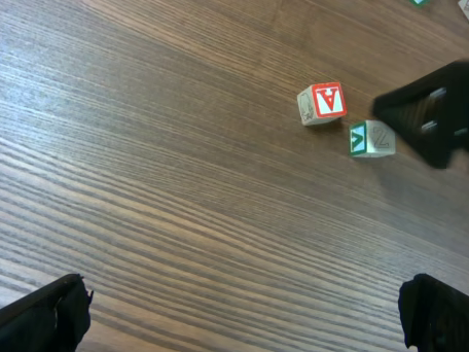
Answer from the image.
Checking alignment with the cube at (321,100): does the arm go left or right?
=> right
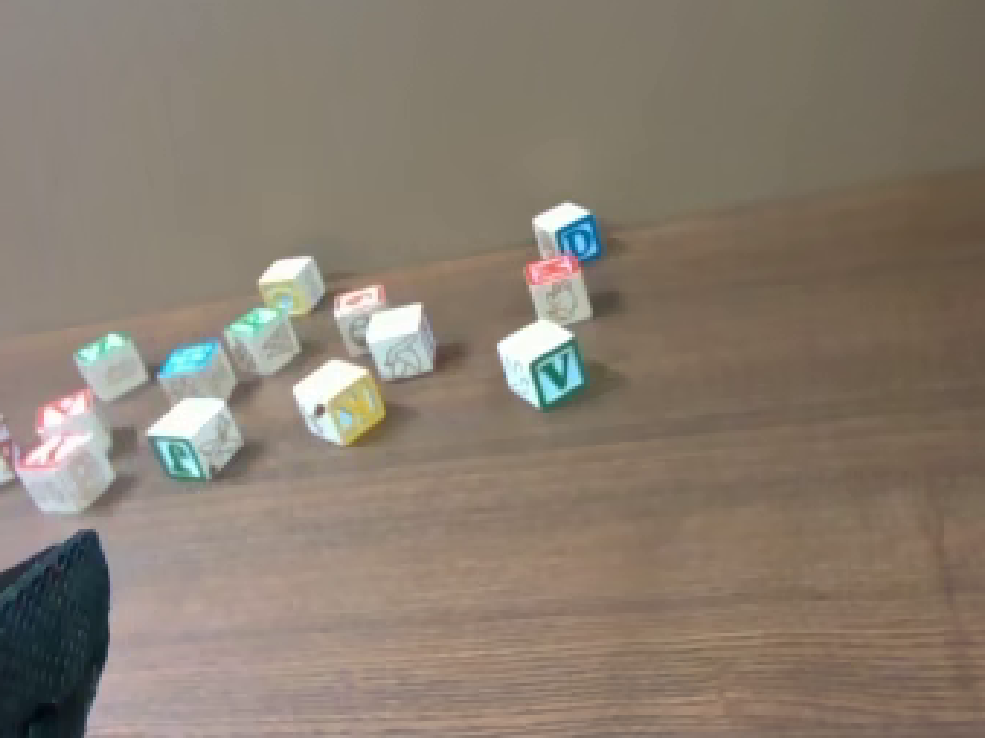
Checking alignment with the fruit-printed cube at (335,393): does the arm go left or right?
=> left
